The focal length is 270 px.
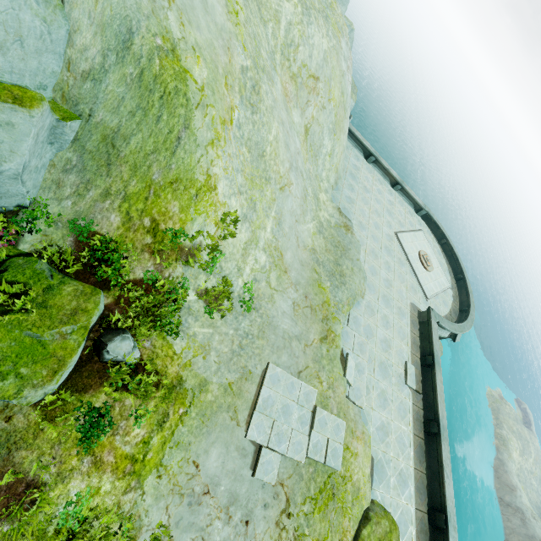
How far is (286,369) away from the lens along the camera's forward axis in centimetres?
998

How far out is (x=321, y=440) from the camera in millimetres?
9508

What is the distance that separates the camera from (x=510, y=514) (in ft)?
110

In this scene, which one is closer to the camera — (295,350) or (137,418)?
(137,418)

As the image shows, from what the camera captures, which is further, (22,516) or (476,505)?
(476,505)

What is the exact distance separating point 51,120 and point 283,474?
10.9m

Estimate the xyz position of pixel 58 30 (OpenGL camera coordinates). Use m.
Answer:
(-3.69, 4.20, -4.72)

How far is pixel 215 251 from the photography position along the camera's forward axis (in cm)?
855

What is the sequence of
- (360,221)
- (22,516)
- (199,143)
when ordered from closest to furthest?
(22,516)
(199,143)
(360,221)

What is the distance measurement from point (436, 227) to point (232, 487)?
1080 inches

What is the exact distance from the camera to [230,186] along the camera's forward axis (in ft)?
27.6

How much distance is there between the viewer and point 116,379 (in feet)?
19.3

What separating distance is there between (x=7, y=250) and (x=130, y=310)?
9.57 ft

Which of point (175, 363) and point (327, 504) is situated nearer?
point (175, 363)

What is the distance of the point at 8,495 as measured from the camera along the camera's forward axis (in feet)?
14.5

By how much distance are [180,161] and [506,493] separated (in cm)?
5303

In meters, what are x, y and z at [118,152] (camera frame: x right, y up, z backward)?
(-3.48, 2.71, -6.21)

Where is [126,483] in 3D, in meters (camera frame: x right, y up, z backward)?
(-3.17, -4.69, -5.95)

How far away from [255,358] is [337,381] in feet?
13.6

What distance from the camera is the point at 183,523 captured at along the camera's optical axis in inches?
261

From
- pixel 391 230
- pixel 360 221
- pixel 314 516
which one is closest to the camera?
pixel 314 516

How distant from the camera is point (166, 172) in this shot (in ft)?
22.3

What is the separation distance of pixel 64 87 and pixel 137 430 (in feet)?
24.3
